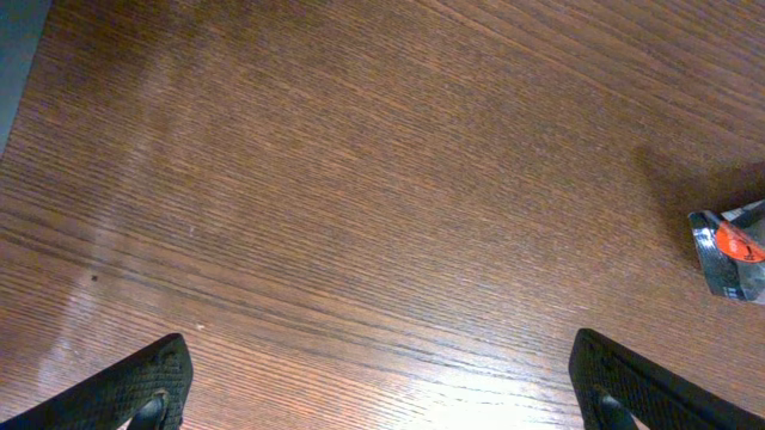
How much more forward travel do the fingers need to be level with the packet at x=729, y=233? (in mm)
Roughly 89 mm ahead of the tips.
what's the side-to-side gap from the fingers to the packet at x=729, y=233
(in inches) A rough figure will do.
Roughly 6 in right.
